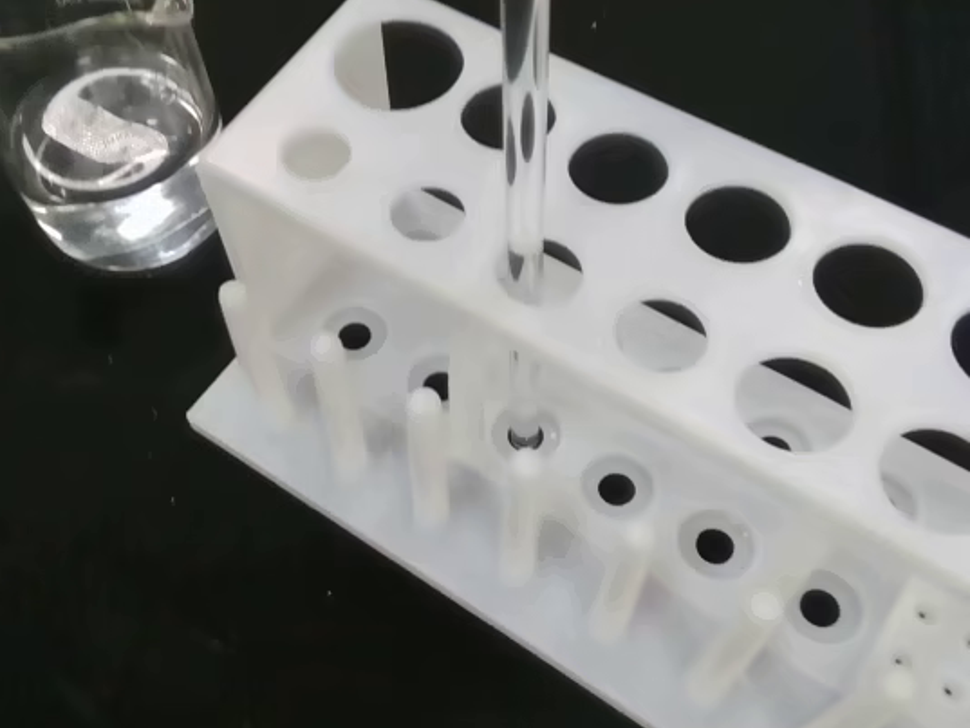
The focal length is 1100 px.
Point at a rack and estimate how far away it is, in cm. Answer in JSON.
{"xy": [627, 383], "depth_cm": 21.5}
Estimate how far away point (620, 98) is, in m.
0.250
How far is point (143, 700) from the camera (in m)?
0.280
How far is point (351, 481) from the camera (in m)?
0.300
